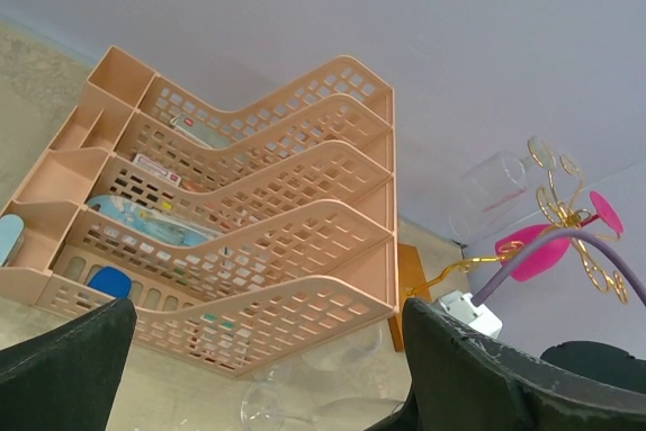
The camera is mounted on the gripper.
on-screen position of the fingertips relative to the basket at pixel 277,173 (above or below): below
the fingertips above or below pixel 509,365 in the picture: above
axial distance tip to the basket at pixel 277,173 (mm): 293
